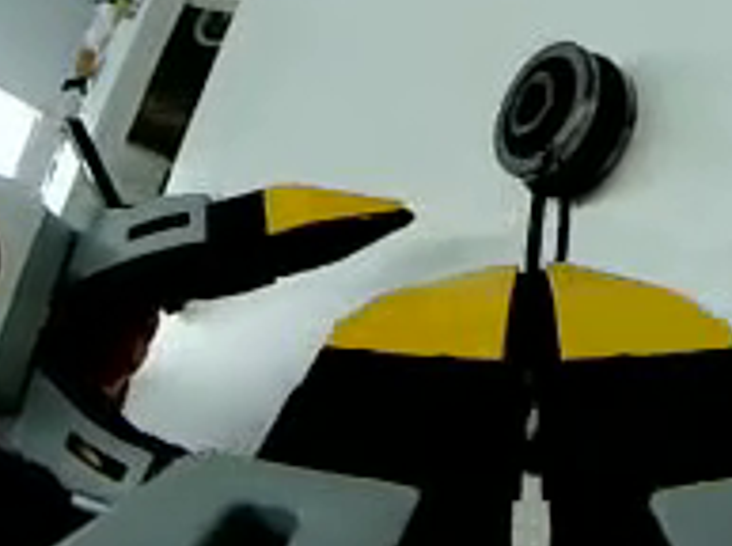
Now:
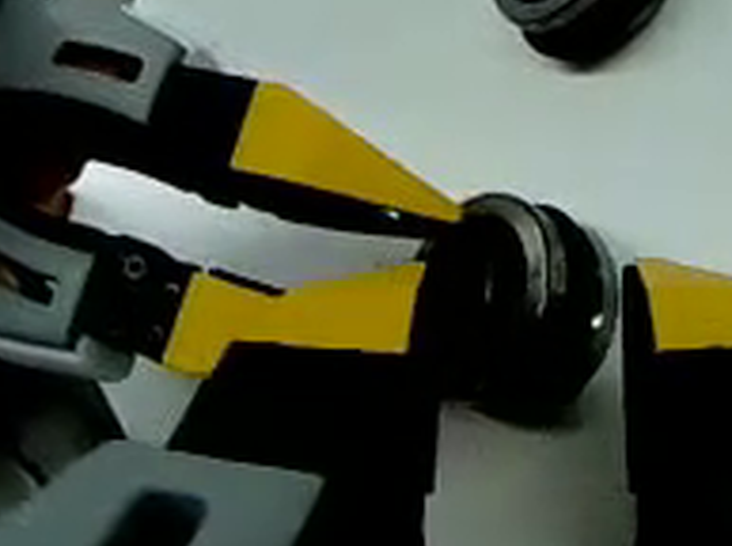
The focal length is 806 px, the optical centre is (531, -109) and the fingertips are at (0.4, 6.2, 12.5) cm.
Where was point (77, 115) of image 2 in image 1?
[155, 263]
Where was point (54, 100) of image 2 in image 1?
[135, 261]
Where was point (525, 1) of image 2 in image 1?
[518, 157]
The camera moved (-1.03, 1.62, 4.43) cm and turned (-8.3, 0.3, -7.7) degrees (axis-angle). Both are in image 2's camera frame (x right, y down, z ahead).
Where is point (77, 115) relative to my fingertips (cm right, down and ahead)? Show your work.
Same point in image 1: (155, 263)
Lens distortion: too large to triangulate
Depth by eye ≈ 15.3 cm
Right of the camera ≈ -10.0 cm
Down from the camera ≈ 5.0 cm
Offset = (right, down, depth) − fingertips = (-10.0, 5.0, 15.3) − (0.4, 6.2, 12.5) = (-10.4, -1.2, 2.8) cm
Between the fingers? no
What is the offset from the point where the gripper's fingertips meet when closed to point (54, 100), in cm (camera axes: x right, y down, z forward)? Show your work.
Same point in image 1: (135, 261)
Lens distortion: too large to triangulate
Depth by eye ≈ 15.2 cm
Right of the camera ≈ -10.6 cm
Down from the camera ≈ 4.6 cm
Offset = (right, down, depth) − fingertips = (-10.6, 4.6, 15.2) − (0.4, 6.2, 12.5) = (-11.0, -1.6, 2.7) cm
Between the fingers? no
